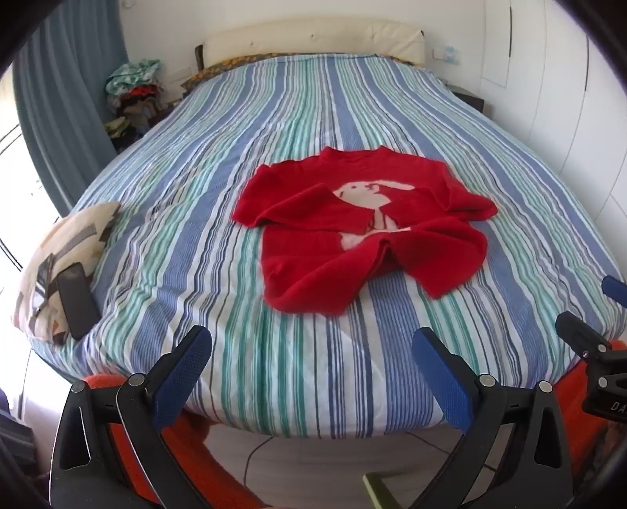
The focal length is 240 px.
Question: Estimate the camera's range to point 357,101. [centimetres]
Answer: approx. 89.1 centimetres

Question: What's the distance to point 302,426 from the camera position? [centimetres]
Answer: approx. 21.2 centimetres

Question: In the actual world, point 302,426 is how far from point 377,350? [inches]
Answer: approx. 4.7 inches

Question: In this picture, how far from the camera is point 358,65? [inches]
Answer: approx. 44.4 inches

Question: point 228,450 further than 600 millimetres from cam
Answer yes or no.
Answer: yes

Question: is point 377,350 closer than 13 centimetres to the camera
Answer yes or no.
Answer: no

